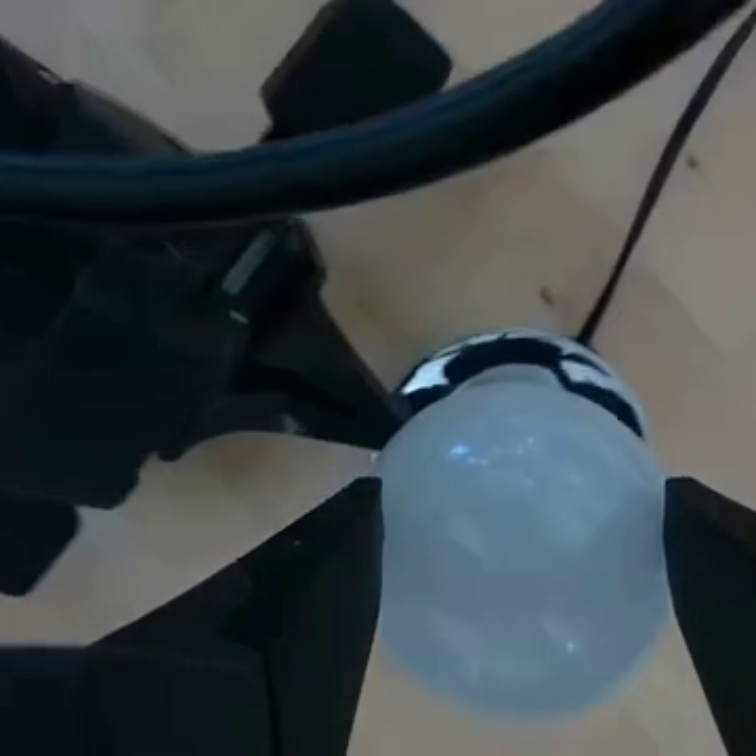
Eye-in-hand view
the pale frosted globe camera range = 11cm.
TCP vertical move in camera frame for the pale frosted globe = Down.
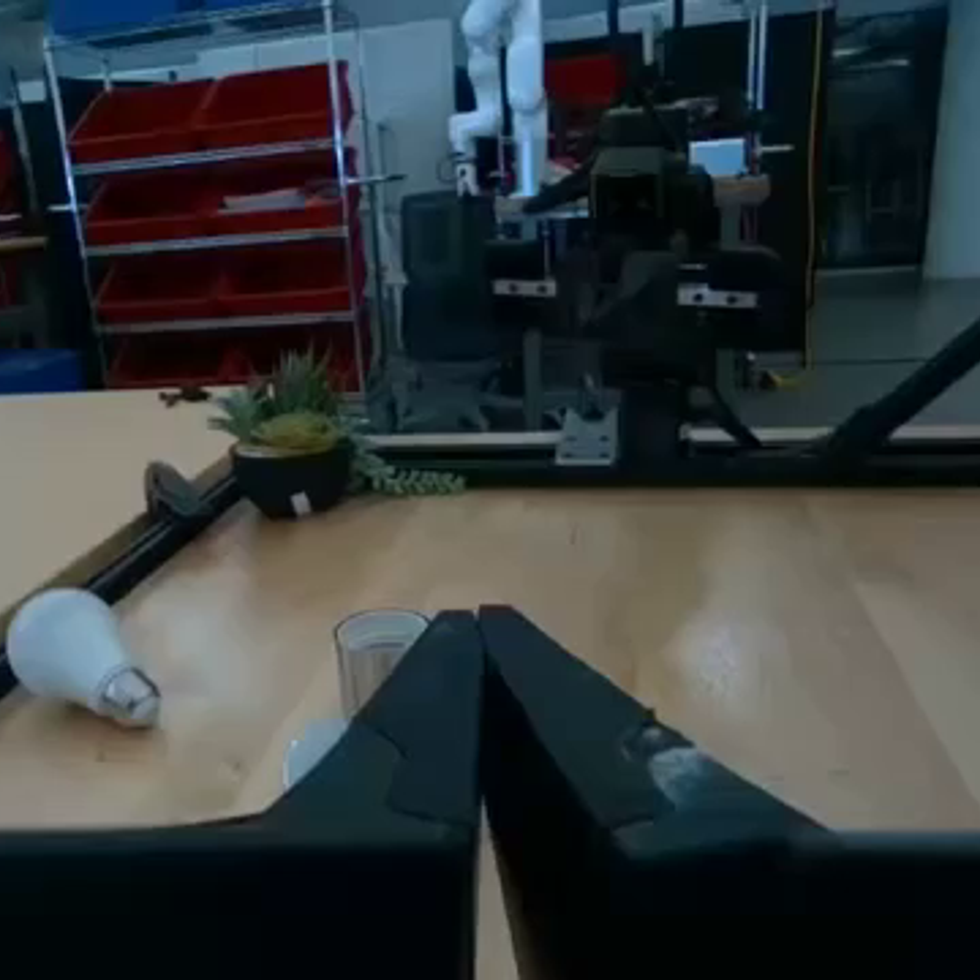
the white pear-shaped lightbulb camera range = 46cm.
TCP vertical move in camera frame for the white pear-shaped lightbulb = Down.
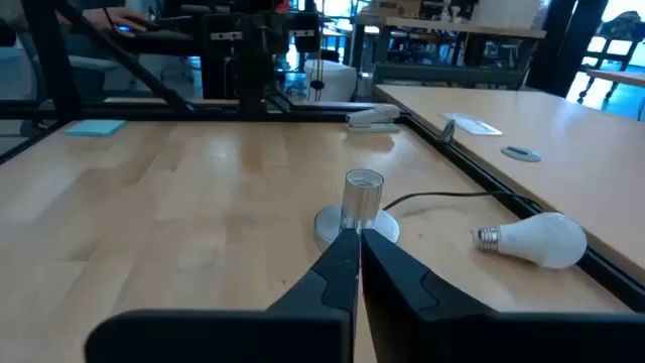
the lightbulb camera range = 34cm.
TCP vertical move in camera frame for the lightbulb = Down.
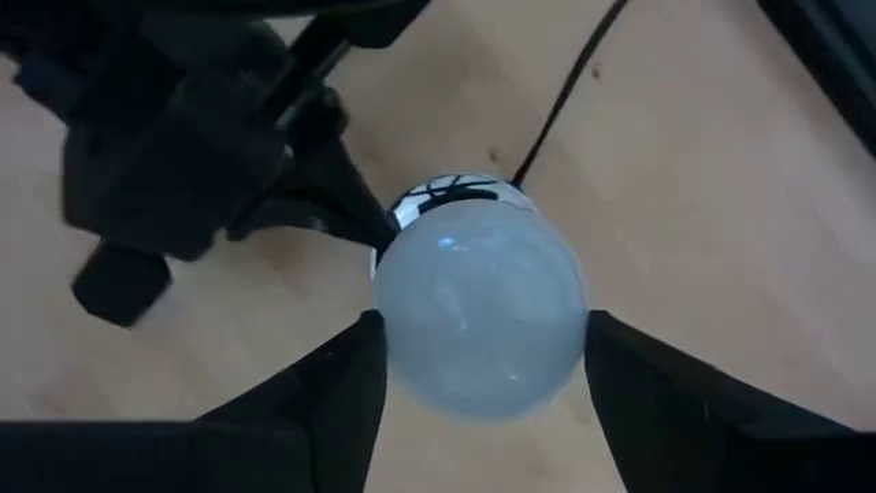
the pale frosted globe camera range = 10cm.
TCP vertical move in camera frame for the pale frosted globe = Up.
